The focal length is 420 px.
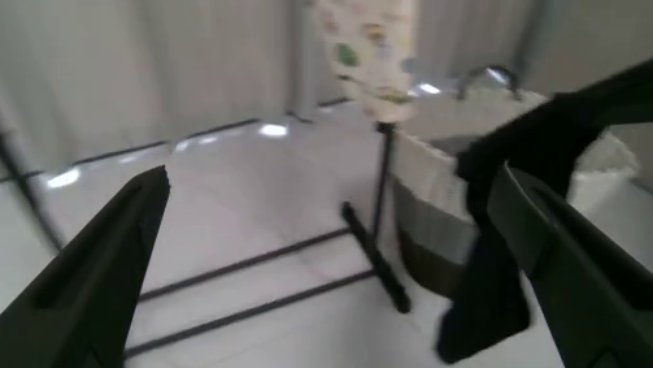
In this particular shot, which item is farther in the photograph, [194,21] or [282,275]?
[194,21]

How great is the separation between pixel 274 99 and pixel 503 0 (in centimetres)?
117.5

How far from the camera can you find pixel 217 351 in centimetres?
99.5

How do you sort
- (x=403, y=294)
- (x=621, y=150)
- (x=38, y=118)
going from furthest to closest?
(x=38, y=118) > (x=403, y=294) > (x=621, y=150)

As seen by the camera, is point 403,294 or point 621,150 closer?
point 621,150

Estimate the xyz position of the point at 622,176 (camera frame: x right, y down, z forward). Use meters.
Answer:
(0.596, -0.015, 0.890)

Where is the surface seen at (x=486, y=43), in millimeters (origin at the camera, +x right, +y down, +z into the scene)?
(775, -685, 2120)

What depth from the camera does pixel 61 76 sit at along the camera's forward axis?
50.55 inches

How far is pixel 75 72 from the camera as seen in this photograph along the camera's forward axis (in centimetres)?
129.8

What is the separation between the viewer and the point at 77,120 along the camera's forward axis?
139.1cm

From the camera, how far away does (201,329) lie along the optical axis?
1030 millimetres

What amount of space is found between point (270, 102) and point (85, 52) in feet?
2.21

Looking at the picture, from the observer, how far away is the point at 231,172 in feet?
4.91

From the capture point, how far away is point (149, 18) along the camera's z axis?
130.6 centimetres

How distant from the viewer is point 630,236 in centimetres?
138.9

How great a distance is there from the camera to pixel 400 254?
49.20 inches

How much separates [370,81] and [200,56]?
1018mm

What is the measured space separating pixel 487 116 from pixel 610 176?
325mm

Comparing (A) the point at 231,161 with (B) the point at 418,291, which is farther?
(A) the point at 231,161

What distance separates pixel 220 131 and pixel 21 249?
2.589 ft

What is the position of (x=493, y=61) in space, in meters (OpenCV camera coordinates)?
(0.849, -0.622, 2.215)

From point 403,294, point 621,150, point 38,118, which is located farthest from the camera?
point 38,118

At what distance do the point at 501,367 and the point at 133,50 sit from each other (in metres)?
1.40
